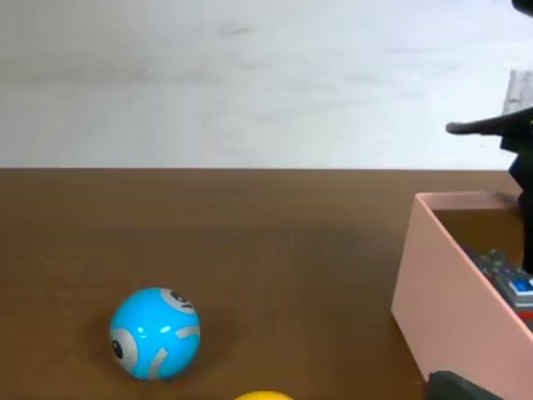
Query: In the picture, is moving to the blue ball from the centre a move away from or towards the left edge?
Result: towards
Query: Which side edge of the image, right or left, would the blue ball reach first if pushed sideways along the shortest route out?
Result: left
